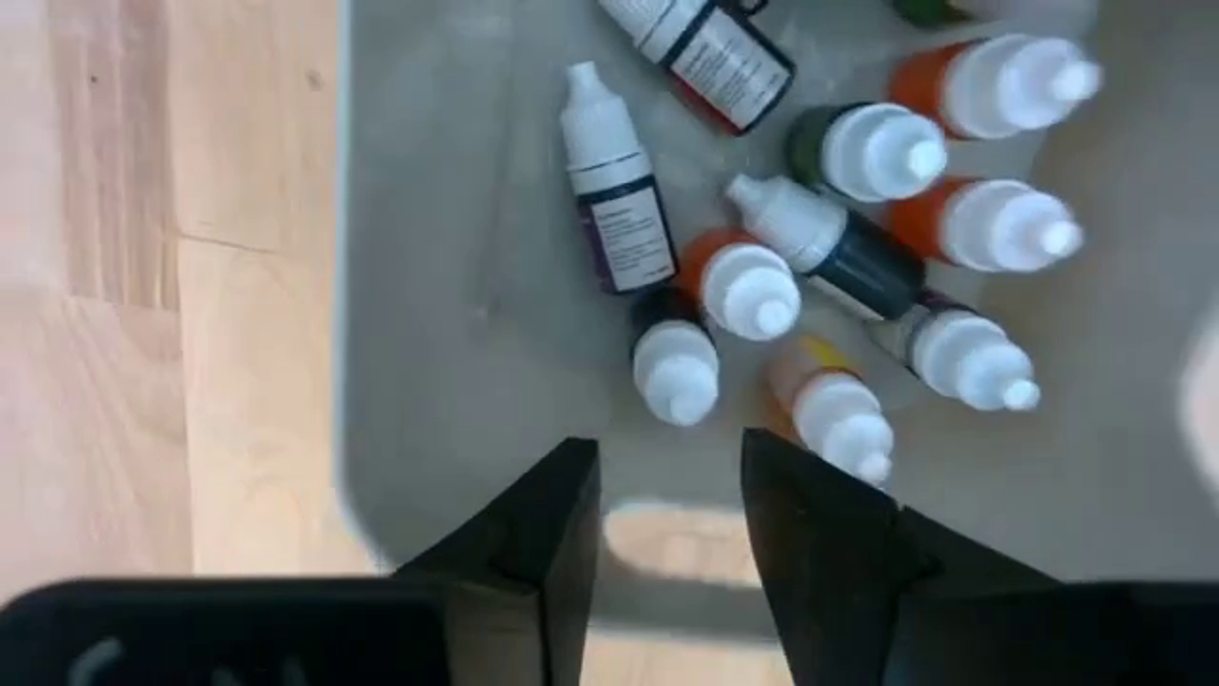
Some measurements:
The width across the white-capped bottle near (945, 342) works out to 1.7 cm.
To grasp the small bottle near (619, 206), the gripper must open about 1.7 cm.
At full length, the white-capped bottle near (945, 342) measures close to 2.8 cm.
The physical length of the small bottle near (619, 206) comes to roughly 4.6 cm.
